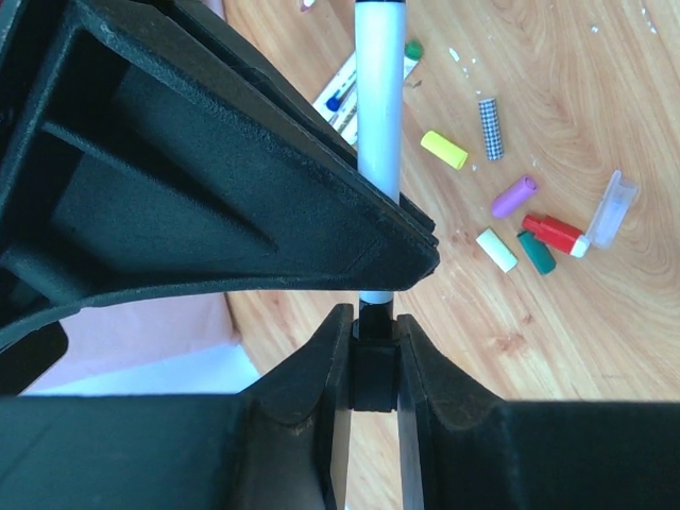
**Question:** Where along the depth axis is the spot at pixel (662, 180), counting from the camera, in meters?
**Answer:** 0.225 m

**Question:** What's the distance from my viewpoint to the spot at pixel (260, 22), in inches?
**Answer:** 14.1 in

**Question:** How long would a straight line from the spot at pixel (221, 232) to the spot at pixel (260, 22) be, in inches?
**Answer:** 12.1 in

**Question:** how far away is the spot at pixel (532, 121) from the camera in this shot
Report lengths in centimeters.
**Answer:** 25.6 cm

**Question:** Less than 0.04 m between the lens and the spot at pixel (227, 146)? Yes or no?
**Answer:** no

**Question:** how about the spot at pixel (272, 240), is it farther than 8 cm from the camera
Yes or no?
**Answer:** yes

